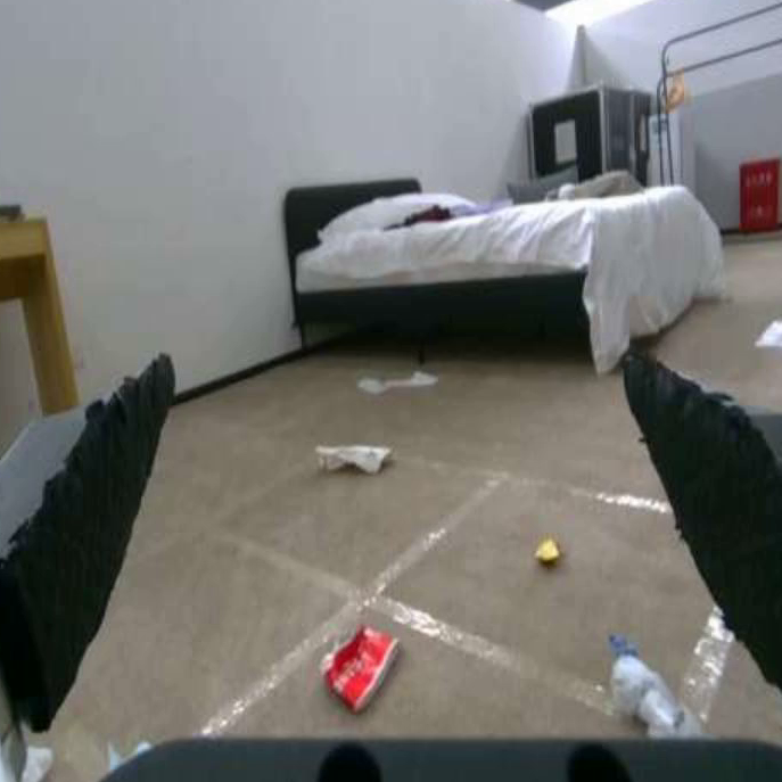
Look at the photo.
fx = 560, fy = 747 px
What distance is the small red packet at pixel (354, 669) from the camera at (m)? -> 0.940 meters or so.
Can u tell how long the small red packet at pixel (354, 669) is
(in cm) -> Approximately 13.7 centimeters.
